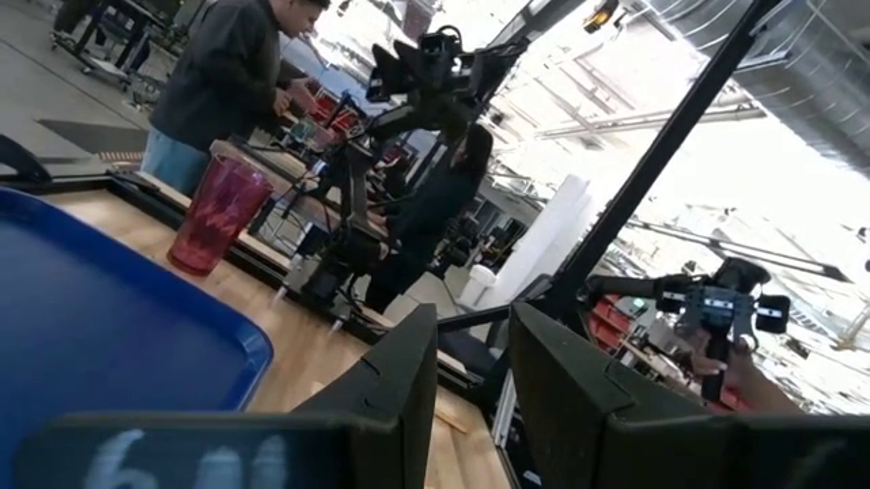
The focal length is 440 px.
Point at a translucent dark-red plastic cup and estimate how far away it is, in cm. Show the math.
Pixel: (234, 190)
Edge pixels: (193, 273), (247, 164)
Size in pixels = √((247 − 193)² + (273 − 164)²) = 122 px
Real size ≈ 17.2 cm
Depth = focal length × real size ÷ size in pixels = 440 × 17.2 ÷ 122 = 62.0 cm
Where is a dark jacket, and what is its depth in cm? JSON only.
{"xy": [212, 107], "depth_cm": 149.2}
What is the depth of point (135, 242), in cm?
58.7
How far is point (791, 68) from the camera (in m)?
2.275
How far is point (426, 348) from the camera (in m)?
0.080
